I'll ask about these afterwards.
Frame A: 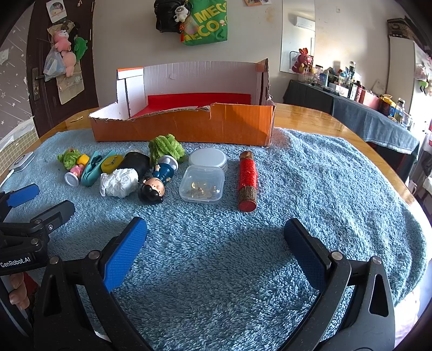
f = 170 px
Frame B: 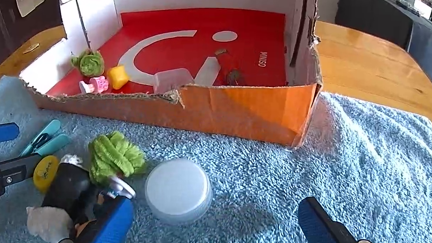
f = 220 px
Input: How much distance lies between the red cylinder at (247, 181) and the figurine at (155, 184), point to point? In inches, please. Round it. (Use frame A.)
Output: roughly 3 in
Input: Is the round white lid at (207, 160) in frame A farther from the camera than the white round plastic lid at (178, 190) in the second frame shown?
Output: yes
